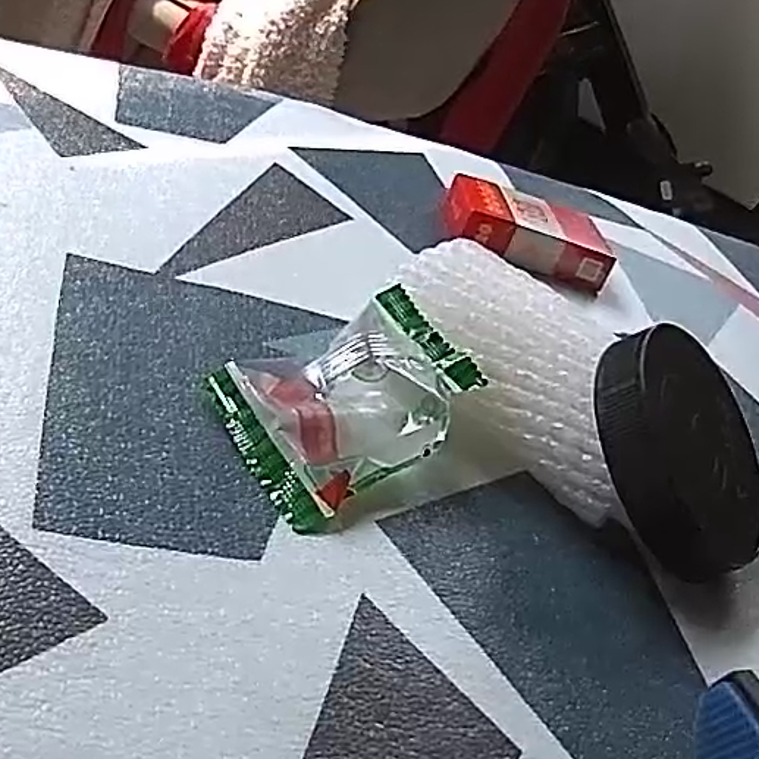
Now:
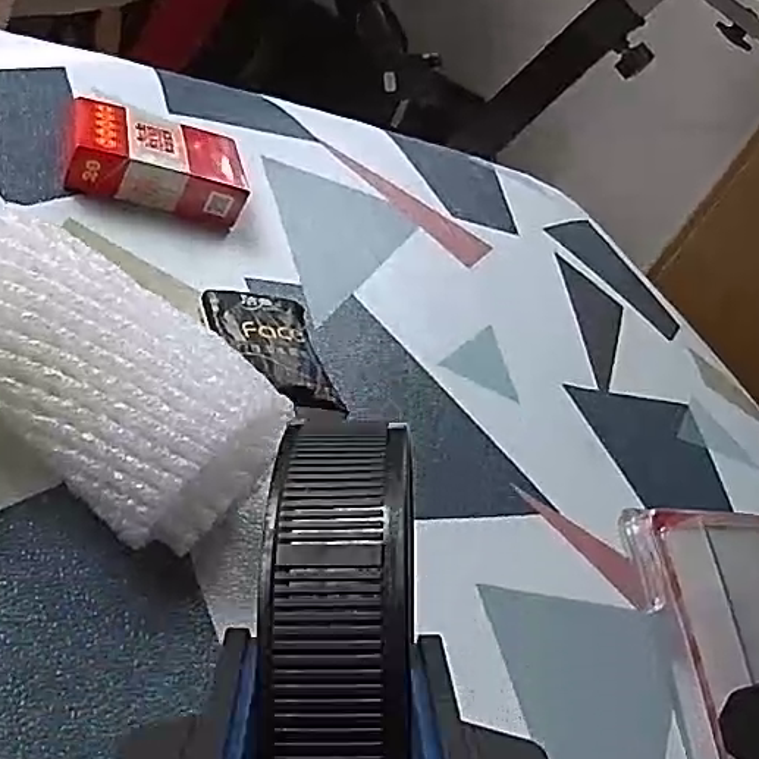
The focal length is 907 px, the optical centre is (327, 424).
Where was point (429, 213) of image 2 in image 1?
[744, 293]
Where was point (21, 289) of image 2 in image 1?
[489, 305]
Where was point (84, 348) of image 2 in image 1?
[552, 350]
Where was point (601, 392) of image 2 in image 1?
out of view
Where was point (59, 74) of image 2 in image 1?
[421, 159]
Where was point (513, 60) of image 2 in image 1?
out of view
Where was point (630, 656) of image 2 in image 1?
out of view
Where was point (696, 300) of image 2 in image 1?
out of view
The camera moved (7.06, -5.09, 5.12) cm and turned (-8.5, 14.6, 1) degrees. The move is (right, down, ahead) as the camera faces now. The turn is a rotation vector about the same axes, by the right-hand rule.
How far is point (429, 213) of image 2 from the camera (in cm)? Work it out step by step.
Match in image 1: (744, 293)
Lens distortion: too large to triangulate
Depth ≈ 56.7 cm
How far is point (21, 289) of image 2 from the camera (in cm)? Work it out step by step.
Match in image 1: (489, 305)
Lens distortion: too large to triangulate
Depth ≈ 26.5 cm
